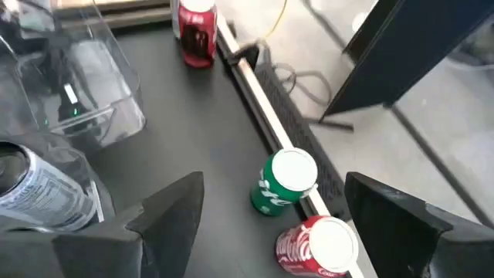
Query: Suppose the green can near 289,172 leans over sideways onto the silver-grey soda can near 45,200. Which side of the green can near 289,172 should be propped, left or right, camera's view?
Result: Left.
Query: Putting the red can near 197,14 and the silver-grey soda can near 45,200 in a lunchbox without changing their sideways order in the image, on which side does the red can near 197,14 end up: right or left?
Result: Right.
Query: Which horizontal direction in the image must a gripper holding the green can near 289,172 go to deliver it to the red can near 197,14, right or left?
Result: Left.
